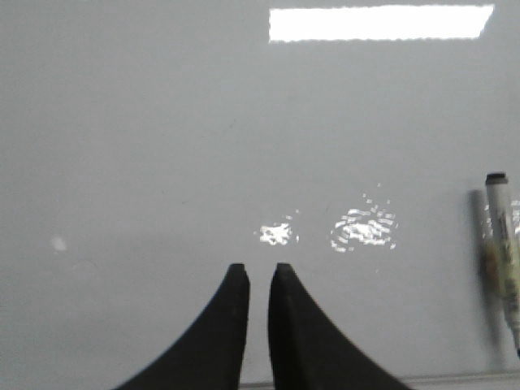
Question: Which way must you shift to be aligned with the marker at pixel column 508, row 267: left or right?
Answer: Right

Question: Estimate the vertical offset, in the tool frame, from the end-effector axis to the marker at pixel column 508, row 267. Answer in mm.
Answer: Down by 92 millimeters

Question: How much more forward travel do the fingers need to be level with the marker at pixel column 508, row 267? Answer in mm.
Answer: 153 millimeters

